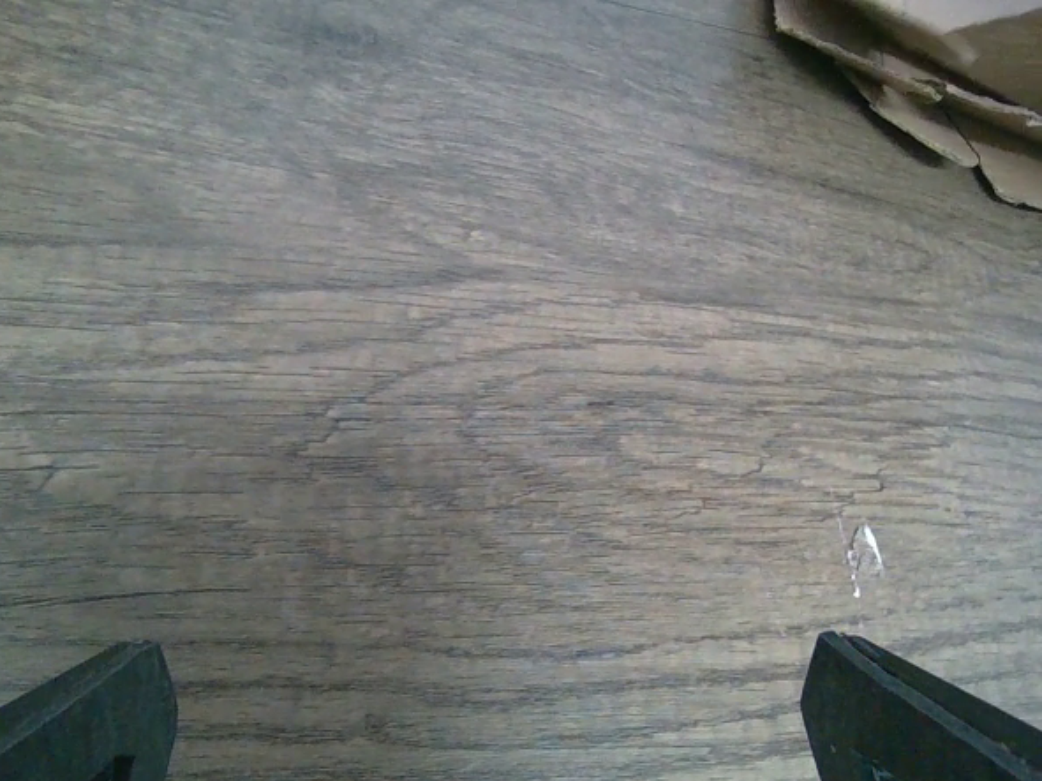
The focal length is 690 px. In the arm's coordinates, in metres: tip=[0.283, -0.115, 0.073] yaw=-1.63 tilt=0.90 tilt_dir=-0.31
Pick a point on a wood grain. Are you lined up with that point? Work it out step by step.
Wood grain: pixel (436, 365)
Going straight down, the gripper lands at: (402, 702)
Error right in the image ≈ 0.005 m
Error up in the image ≈ 0.083 m
Image right, in the arm's axes = (cos(yaw), sin(yaw)) = (cos(-1.63), sin(-1.63)) = (-0.059, -0.998)
Image up, in the arm's axes = (-sin(yaw), cos(yaw)) = (0.998, -0.059)
Move = error right * image right + error up * image up = 0.005 * (-0.059, -0.998) + 0.083 * (0.998, -0.059) = (0.083, -0.010) m
Goal = tip + move = (0.283, -0.115) + (0.083, -0.010) = (0.366, -0.125) m
Length of the move = sqrt(0.083^2 + (-0.010)^2) = 0.084 m
Lined up (within 0.02 m)? 0.084 >= 0.02, so no
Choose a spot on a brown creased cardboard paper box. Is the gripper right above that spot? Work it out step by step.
Brown creased cardboard paper box: pixel (949, 69)
Going straight down, the gripper lands at: (402, 702)
Error right in the image ≈ 0.229 m
Error up in the image ≈ 0.260 m
Image right, in the arm's axes = (cos(yaw), sin(yaw)) = (cos(-1.63), sin(-1.63)) = (-0.059, -0.998)
Image up, in the arm's axes = (-sin(yaw), cos(yaw)) = (0.998, -0.059)
Move = error right * image right + error up * image up = 0.229 * (-0.059, -0.998) + 0.260 * (0.998, -0.059) = (0.246, -0.244) m
Goal = tip + move = (0.283, -0.115) + (0.246, -0.244) = (0.529, -0.359) m
Length of the move = sqrt(0.246^2 + (-0.244)^2) = 0.346 m
Lined up (within 0.02 m)? 0.346 >= 0.02, so no
